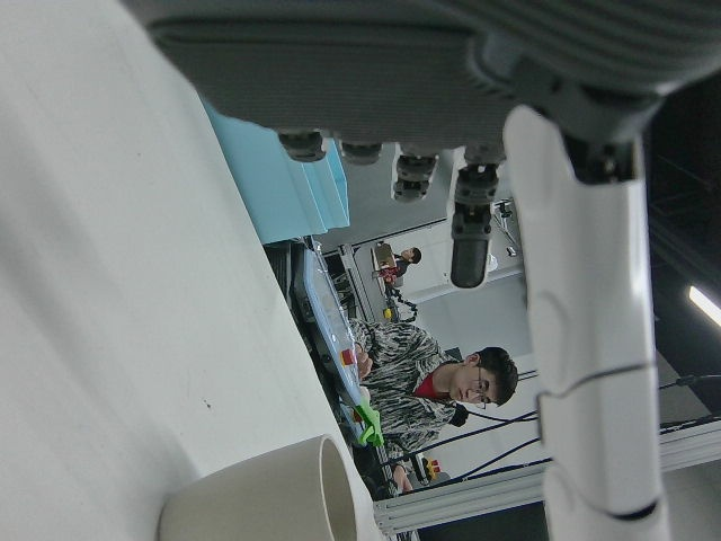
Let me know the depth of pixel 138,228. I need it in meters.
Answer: 0.378 meters
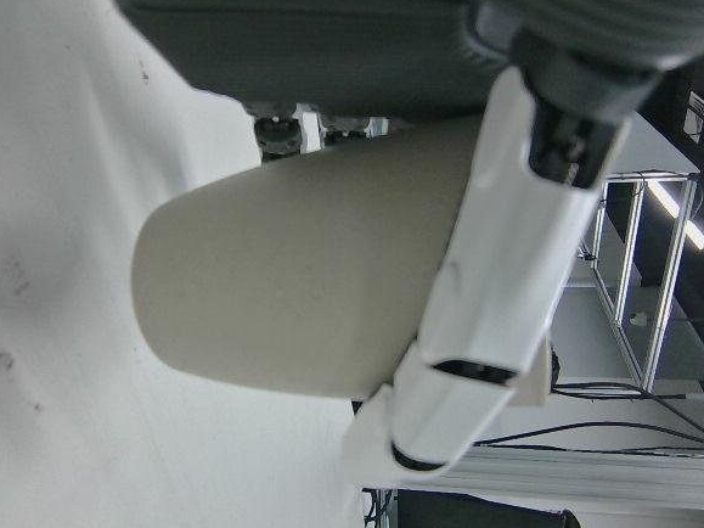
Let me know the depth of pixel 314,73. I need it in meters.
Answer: 0.085 meters
